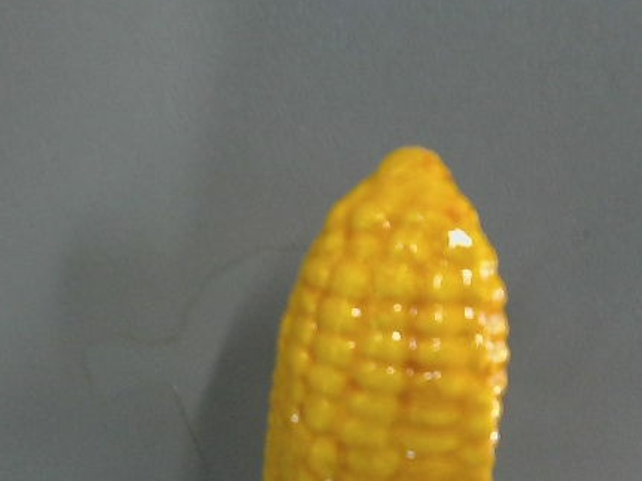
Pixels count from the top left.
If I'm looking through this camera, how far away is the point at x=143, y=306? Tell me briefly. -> Depth: 169 mm.
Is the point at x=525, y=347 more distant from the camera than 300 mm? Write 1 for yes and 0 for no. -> 0
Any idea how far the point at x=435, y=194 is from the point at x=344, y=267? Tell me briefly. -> They're about 24 mm apart.
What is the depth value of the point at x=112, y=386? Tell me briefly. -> Roughly 171 mm from the viewpoint.
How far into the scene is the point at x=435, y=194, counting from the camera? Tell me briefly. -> The camera is 135 mm from the point at x=435, y=194.
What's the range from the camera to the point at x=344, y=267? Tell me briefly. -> 127 mm, roughly.
